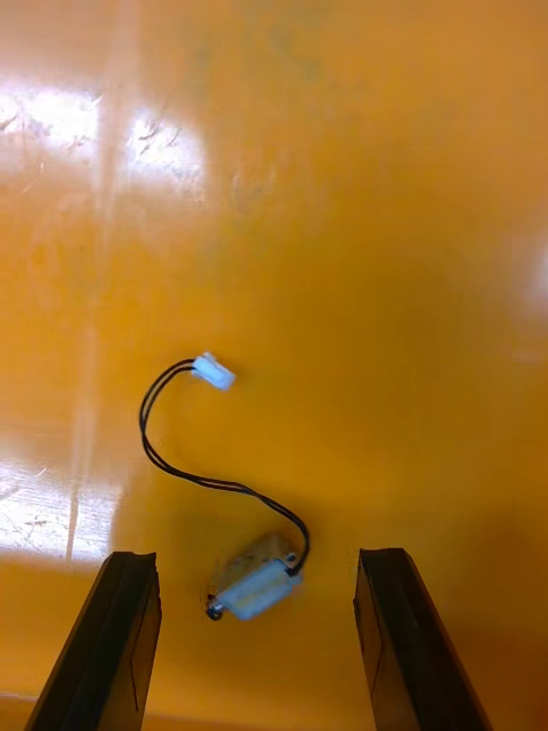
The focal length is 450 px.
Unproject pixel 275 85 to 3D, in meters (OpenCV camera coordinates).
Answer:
(0.002, -0.052, 0.086)

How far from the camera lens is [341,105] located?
8.7 cm

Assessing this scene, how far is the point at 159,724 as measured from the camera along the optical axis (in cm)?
13.6

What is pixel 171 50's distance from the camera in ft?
0.274

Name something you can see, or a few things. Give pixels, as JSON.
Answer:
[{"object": "black cable", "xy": [228, 487]}]

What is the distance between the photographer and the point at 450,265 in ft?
0.317

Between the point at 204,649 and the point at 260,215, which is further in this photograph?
the point at 204,649

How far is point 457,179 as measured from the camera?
9.1 centimetres

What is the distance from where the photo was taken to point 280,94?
8.6cm

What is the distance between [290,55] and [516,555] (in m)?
0.133

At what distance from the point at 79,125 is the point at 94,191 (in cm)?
1.2

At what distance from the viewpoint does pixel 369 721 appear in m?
0.140

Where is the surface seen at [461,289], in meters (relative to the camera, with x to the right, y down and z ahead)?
(0.044, -0.014, 0.098)

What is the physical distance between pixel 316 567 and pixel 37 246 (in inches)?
4.12

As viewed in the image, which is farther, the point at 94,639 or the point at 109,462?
the point at 109,462

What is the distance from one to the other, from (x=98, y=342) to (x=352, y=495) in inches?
2.83

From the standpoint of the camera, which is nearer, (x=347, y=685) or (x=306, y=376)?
(x=306, y=376)

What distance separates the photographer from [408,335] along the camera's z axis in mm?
101
